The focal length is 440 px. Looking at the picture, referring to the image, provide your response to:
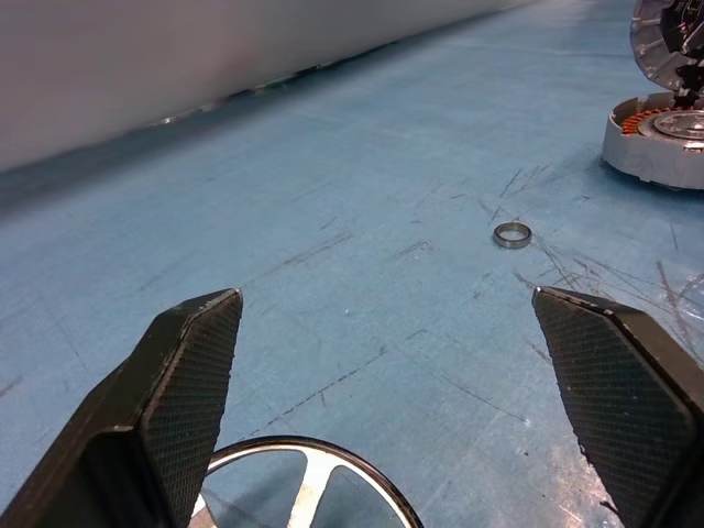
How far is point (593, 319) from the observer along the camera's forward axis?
0.08 metres

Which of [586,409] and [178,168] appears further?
[178,168]

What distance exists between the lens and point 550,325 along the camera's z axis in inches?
3.75

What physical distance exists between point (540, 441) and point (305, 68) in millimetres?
546

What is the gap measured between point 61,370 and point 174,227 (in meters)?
0.13

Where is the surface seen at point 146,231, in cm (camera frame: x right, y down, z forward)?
(-14.7, -2.5, 31.1)

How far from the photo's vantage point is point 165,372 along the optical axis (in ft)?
0.22

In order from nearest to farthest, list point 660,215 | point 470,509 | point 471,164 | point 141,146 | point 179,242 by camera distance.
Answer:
point 470,509 → point 660,215 → point 179,242 → point 471,164 → point 141,146

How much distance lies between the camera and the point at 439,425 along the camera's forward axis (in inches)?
6.32

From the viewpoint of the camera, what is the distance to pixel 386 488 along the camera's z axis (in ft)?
0.37

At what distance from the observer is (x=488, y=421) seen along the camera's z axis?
0.16m

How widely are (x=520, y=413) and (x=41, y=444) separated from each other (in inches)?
7.61

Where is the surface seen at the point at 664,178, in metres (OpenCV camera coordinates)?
(0.180, -0.051, 0.247)

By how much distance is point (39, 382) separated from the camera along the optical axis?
20.8 centimetres

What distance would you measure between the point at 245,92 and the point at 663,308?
1.666 ft

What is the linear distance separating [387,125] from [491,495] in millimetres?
333

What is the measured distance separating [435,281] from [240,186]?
19.4cm

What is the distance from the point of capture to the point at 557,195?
0.887ft

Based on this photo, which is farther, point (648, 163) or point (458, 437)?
point (648, 163)

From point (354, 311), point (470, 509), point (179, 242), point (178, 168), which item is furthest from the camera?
point (178, 168)

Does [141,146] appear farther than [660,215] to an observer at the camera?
Yes

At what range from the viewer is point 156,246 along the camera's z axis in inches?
11.49

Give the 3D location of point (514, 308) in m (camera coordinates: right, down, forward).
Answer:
(0.075, 0.019, 0.200)
